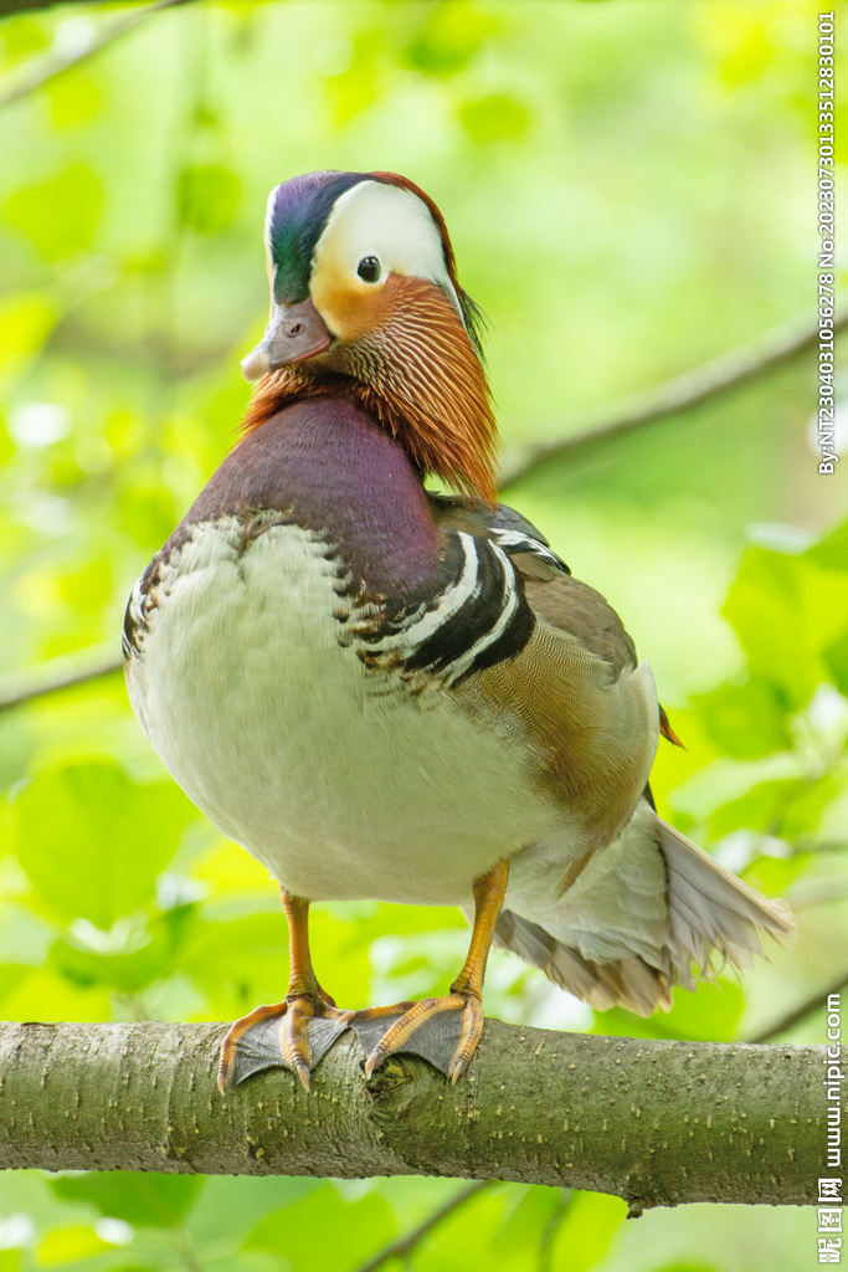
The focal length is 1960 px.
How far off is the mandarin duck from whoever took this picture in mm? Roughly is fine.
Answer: 608mm
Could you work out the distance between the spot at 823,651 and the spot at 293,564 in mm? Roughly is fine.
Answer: 203mm
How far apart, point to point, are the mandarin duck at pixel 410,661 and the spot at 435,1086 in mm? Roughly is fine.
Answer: 136mm
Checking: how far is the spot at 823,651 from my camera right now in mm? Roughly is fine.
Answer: 694mm
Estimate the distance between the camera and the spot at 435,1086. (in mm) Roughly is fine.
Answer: 622mm
